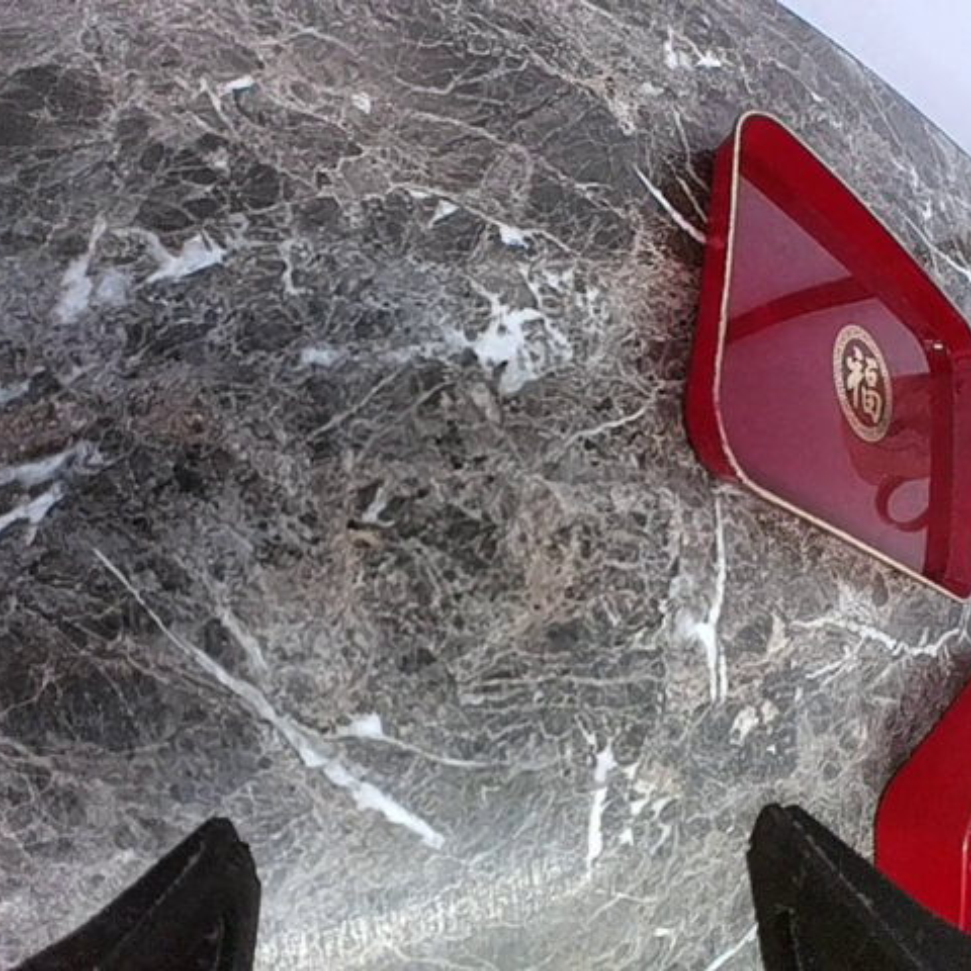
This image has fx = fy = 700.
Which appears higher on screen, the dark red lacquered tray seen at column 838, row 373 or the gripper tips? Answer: The dark red lacquered tray seen at column 838, row 373 is higher in the picture.
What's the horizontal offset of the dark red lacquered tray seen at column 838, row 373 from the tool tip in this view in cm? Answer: For the dark red lacquered tray seen at column 838, row 373: 15.2cm to the right.
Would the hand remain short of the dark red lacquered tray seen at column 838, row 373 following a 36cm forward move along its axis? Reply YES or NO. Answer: NO
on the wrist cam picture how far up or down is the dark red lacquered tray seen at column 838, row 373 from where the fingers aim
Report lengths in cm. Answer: A correction of 2.0cm up.
